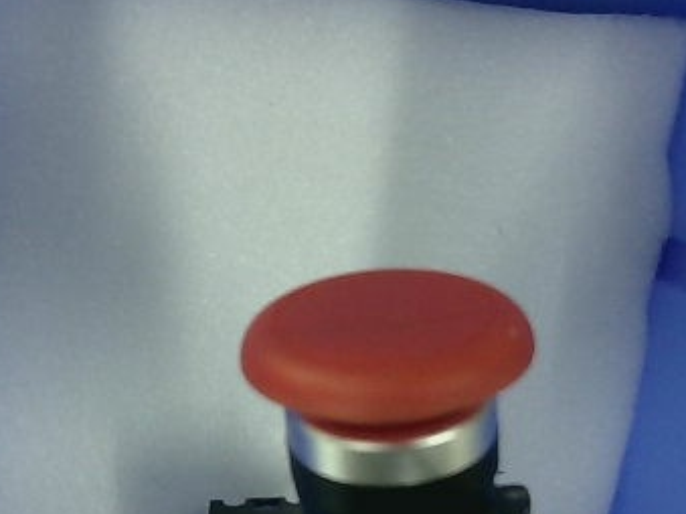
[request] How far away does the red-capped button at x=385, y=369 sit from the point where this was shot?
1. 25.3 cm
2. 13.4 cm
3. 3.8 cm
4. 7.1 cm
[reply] 2
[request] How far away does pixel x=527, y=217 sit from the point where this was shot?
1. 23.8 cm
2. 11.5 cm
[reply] 1
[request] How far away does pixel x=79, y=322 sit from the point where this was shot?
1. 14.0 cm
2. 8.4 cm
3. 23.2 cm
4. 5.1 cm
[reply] 3
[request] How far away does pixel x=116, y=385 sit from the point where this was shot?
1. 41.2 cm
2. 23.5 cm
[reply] 2
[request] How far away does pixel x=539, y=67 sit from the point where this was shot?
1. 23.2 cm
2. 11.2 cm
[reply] 1
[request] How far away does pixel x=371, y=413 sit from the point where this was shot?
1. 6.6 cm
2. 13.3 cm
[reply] 2
